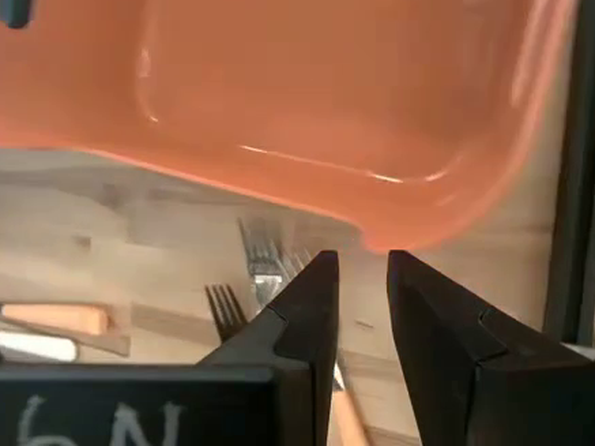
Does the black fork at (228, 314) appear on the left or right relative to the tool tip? left
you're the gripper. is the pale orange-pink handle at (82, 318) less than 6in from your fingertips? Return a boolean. false
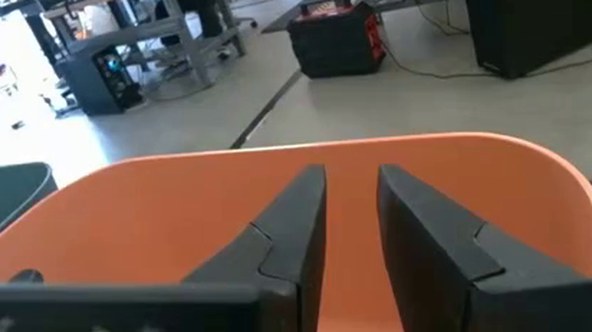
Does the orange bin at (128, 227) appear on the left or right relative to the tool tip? left
